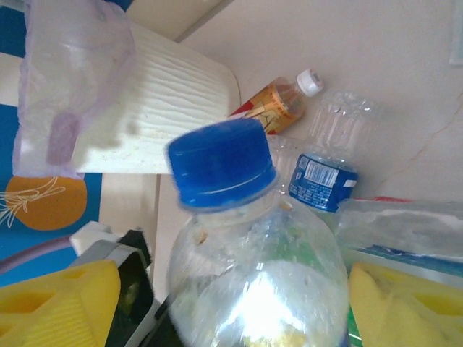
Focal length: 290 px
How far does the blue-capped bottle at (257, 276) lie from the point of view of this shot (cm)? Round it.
9 centimetres
